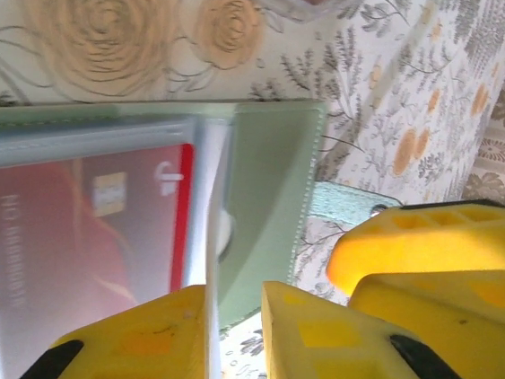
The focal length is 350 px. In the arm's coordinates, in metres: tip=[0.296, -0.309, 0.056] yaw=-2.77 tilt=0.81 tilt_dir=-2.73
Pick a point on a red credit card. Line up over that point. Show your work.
Red credit card: at (86, 232)
Where the gripper would land: (160, 247)
Gap right in the image: about -0.023 m
Gap up in the image: about 0.019 m
Image right, in the arm's axes = (cos(yaw), sin(yaw)) = (cos(-2.77), sin(-2.77)) = (-0.932, -0.363)
Image up, in the arm's axes = (-sin(yaw), cos(yaw)) = (0.363, -0.932)
Move = gap right * image right + gap up * image up = -0.023 * (-0.932, -0.363) + 0.019 * (0.363, -0.932) = (0.028, -0.009) m
New position = tip + move = (0.296, -0.309) + (0.028, -0.009) = (0.324, -0.318) m
Distance to move = sqrt(0.028^2 + (-0.009)^2) = 0.029 m
Lined up before moving (within 0.02 m)? 0.029 >= 0.02, so no
